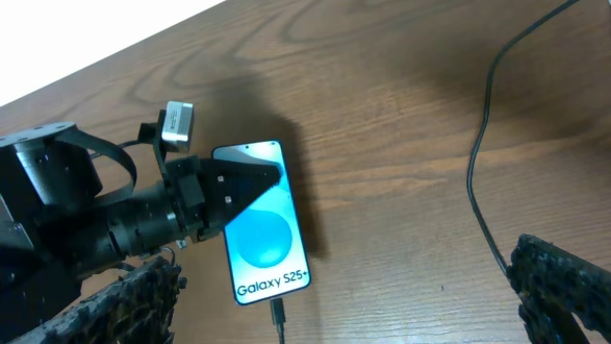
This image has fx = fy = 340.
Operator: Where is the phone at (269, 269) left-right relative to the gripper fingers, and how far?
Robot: From here, 6.0 centimeters left.
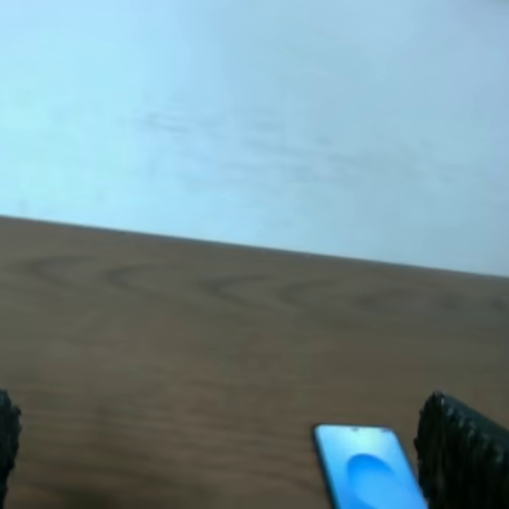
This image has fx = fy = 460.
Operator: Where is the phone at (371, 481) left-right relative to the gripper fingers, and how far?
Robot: From here, 11.4 centimeters right.
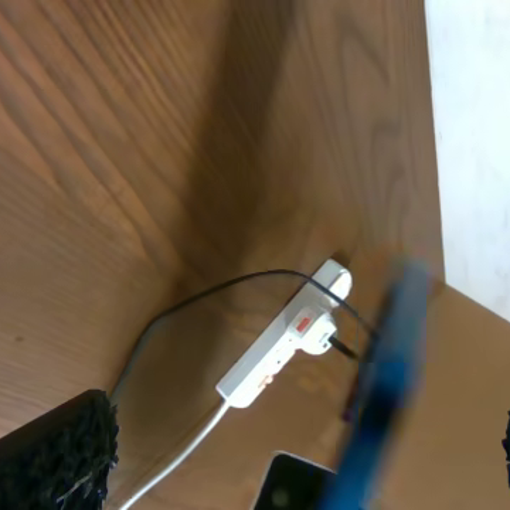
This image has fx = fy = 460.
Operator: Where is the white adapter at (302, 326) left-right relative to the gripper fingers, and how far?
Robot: From here, 1.6 centimeters left.
